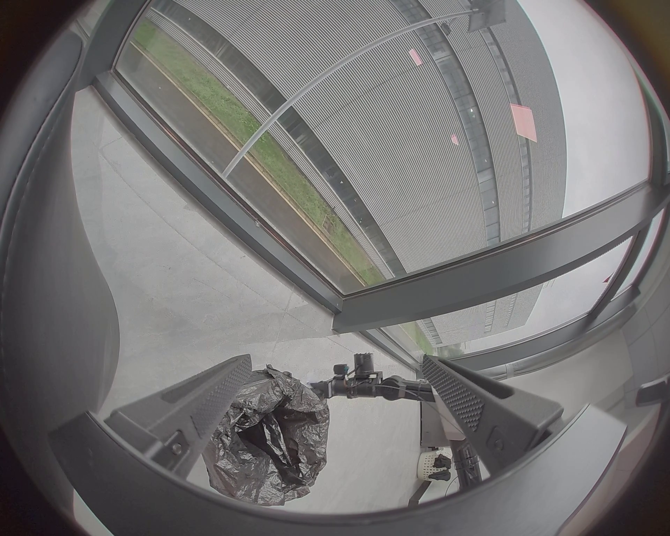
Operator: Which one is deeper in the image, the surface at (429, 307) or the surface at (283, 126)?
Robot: The surface at (429, 307)
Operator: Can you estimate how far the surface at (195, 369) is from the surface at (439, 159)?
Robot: 805 mm
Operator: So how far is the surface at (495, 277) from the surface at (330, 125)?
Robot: 683 mm
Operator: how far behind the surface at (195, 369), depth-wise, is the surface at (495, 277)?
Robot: 157 mm
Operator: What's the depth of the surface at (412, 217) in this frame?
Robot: 534 mm
